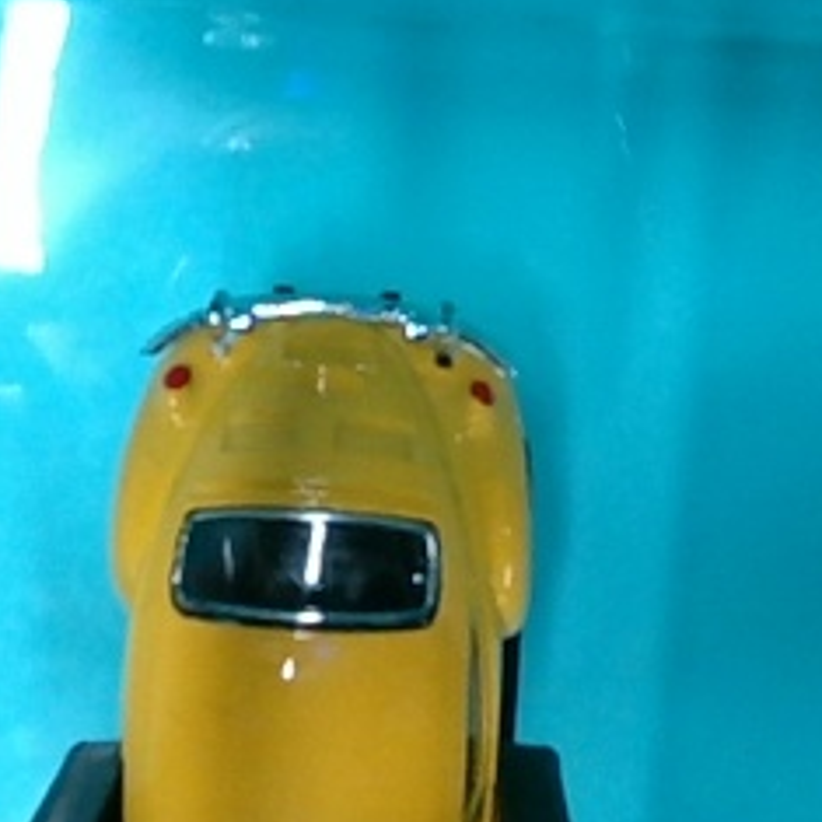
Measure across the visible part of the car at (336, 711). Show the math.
Real size ≈ 4.0 cm
Opposite edges: (127, 711), (501, 711)
Size in pixels = 501 − 127 = 374 px
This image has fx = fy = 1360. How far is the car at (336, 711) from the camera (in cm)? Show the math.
Distance = focal length × real size / size in pixels = 1360 × 4.0 / 374 = 14.5 cm
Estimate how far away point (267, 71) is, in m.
0.183
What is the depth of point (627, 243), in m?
0.189
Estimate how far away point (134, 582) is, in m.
0.153
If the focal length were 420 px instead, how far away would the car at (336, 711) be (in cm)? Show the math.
Distance = focal length × real size / size in pixels = 420 × 4.0 / 374 = 4.5 cm
